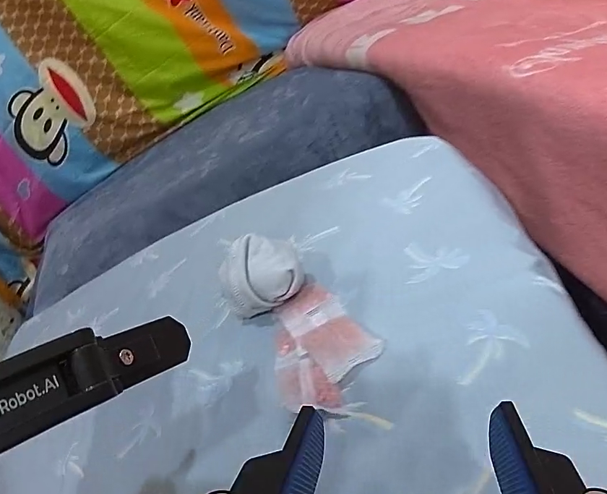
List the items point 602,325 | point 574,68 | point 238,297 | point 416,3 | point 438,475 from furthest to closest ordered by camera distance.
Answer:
point 416,3
point 602,325
point 574,68
point 238,297
point 438,475

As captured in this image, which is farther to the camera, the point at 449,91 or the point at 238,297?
the point at 449,91

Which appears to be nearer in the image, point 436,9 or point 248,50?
point 436,9

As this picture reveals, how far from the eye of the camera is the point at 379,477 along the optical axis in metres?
0.199

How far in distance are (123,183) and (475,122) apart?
2.207 ft

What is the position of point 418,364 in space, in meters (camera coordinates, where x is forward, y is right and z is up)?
(0.241, 0.064, -0.066)

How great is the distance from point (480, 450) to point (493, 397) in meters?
0.031

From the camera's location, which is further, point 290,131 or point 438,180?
point 290,131

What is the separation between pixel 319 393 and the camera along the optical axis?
24.6 cm

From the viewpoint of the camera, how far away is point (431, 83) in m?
0.558

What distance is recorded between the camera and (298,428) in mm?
104

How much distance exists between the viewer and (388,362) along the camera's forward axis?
0.252 metres

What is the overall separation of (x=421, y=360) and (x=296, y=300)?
0.332 ft

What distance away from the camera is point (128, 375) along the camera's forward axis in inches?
5.58

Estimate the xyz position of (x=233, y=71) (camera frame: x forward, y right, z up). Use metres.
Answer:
(0.976, -0.176, 0.401)

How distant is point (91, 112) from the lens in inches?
33.64

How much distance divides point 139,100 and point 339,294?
0.783 metres

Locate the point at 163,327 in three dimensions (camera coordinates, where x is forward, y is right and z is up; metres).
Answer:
(0.168, -0.056, -0.029)

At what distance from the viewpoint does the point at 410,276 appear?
0.977 feet

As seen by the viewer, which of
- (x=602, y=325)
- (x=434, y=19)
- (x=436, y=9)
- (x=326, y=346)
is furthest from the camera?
(x=436, y=9)

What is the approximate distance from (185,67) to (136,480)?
846 mm

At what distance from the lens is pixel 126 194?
77.0 centimetres

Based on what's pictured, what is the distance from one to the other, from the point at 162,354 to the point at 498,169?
47.5 cm
